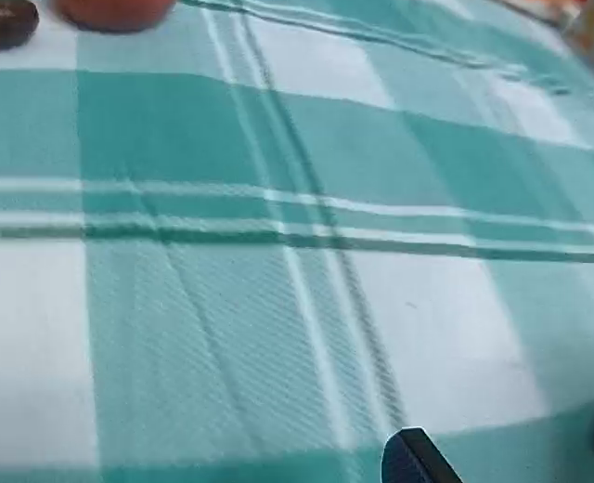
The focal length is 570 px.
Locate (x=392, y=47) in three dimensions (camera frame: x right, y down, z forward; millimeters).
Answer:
(67, -127, 363)

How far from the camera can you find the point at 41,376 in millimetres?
143

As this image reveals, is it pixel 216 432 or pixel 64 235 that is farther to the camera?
pixel 64 235

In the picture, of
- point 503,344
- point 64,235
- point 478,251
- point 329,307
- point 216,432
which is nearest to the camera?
point 216,432

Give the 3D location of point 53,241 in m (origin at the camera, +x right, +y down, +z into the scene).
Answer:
(-0.078, 0.000, 0.173)

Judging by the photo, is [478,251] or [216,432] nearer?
[216,432]

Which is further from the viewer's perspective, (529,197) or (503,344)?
(529,197)

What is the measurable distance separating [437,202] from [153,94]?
0.451ft

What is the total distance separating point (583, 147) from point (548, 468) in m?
0.28

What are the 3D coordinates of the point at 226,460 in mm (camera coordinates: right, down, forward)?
(-18, 60, 148)

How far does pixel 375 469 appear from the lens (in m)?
0.16

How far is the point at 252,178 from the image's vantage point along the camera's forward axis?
226 millimetres

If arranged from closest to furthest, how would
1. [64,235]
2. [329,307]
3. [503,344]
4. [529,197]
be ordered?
[64,235] → [329,307] → [503,344] → [529,197]

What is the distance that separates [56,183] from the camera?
0.621 ft

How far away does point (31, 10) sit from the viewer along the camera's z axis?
0.23 meters

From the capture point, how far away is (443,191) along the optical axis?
0.27m

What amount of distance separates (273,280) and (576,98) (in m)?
0.39

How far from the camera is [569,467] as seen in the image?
192 millimetres

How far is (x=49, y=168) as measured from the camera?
193 mm

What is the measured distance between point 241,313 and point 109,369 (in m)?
0.05

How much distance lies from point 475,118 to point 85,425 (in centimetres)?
28.9

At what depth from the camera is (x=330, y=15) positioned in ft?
1.20

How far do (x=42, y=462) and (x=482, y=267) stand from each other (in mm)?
193
